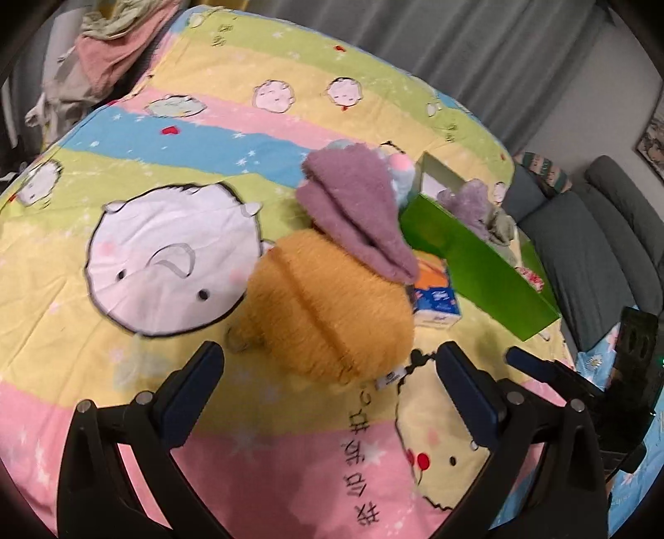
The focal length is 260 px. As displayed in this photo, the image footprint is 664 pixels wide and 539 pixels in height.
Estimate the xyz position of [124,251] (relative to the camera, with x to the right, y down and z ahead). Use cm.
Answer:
(-14.4, -1.4, 13.2)

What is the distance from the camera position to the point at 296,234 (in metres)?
0.182

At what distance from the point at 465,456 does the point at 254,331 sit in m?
0.186

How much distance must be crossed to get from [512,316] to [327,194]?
0.271m

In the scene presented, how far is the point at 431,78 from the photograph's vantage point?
756 millimetres

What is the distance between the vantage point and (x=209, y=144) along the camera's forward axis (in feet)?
0.806

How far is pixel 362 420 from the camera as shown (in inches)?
5.49

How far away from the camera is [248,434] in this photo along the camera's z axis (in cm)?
10.9

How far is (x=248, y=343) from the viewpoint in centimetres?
14.1

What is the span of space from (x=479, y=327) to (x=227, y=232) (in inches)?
10.80

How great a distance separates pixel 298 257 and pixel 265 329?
0.170 ft

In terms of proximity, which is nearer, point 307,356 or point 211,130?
point 307,356

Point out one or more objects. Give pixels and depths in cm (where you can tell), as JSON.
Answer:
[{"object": "green box", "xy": [477, 257], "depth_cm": 23.4}, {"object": "orange plush toy", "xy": [327, 307], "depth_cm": 14.9}, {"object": "light blue plush", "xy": [398, 174], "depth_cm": 21.7}, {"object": "grey sofa", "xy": [601, 231]}, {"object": "folded purple towel", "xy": [356, 211], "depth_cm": 16.9}]

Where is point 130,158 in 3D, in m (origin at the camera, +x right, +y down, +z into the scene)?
(-0.206, -0.115, 0.178)

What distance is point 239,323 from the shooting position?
5.90 inches

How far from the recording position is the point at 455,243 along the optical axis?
9.22 inches

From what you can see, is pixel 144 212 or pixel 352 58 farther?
pixel 352 58

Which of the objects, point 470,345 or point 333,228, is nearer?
point 333,228
